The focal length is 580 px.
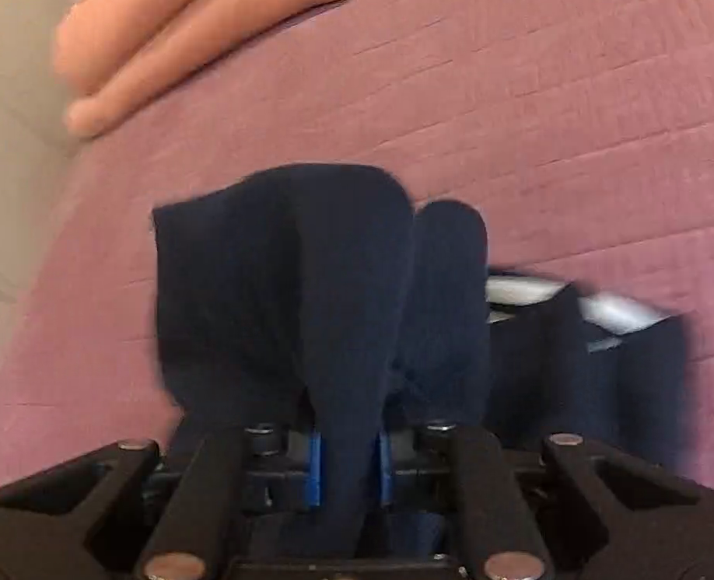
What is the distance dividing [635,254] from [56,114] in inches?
65.54

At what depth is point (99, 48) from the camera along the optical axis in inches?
29.81

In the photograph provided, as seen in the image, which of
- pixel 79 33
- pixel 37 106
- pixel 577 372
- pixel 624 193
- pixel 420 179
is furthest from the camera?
pixel 37 106

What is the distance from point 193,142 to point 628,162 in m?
0.48

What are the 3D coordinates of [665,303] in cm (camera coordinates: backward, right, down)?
(-24.6, 14.6, 0.8)

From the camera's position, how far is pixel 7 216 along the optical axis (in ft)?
4.40

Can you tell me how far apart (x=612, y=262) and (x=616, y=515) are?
23.2 cm

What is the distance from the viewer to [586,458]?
8.3cm

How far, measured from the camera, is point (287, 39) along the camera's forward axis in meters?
0.61

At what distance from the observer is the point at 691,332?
0.23 metres

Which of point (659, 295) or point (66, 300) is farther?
point (66, 300)

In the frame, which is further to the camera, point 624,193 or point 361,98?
point 361,98

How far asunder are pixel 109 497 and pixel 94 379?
1.669 ft

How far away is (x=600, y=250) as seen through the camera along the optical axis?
279 mm

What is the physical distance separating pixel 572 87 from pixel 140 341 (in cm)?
41.3

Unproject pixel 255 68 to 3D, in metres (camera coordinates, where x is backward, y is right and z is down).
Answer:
(-0.620, -0.117, -0.252)

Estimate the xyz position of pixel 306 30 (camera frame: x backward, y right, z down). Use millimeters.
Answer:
(-591, -55, -286)

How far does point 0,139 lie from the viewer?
52.04 inches

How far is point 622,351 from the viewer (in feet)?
0.66

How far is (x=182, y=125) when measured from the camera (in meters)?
0.67

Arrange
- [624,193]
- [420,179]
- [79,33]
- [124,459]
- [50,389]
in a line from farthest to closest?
[79,33]
[50,389]
[420,179]
[624,193]
[124,459]

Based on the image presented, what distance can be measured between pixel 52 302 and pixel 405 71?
527 millimetres

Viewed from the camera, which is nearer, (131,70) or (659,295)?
(659,295)
